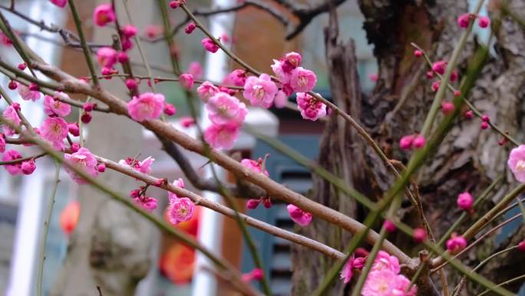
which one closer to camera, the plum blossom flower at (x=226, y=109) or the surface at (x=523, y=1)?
the plum blossom flower at (x=226, y=109)
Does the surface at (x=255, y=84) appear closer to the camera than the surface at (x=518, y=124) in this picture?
yes
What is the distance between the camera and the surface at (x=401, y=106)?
around 905 mm
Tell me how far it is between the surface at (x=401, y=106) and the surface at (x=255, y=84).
around 221 mm
